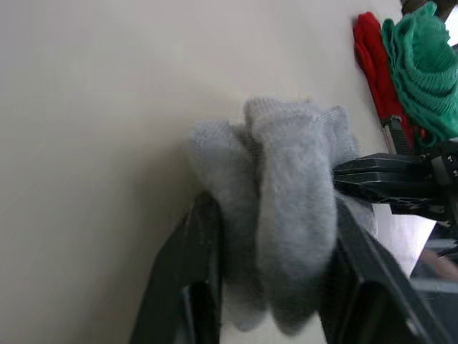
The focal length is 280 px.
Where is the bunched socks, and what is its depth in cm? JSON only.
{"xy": [286, 208], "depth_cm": 6.3}
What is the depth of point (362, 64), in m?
0.324
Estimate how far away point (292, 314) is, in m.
0.066
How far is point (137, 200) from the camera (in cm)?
8.6
